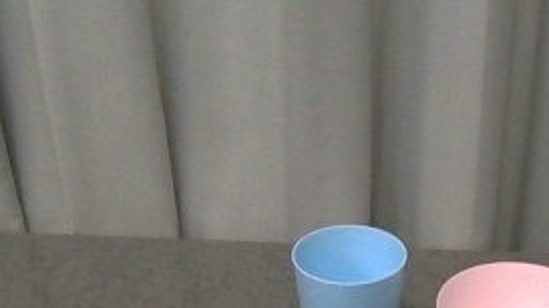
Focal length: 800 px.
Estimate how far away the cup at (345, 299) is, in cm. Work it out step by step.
True size ≈ 6.5 cm
Opposite edges: (300, 299), (399, 299)
Size in the image = 399 - 300 = 99 px
Distance = focal length · true size / size in the image = 800 · 6.5 / 99 = 52.5 cm
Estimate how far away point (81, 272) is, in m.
0.676
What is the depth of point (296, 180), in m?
0.687
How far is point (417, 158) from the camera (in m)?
0.696
